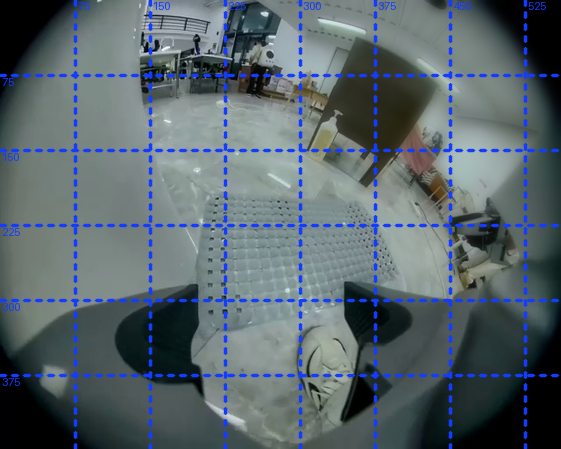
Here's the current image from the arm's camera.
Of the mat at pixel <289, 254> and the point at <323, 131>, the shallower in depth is the mat at pixel <289, 254>.
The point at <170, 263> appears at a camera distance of 9.6 inches.
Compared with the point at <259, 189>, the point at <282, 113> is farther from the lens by 42.8 inches.
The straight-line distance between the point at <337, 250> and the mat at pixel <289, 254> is 6.5 inches.
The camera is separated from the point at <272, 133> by 34.0 inches.
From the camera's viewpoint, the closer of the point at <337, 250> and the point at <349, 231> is the point at <337, 250>.
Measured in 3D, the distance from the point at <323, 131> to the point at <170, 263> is 33.7 inches.
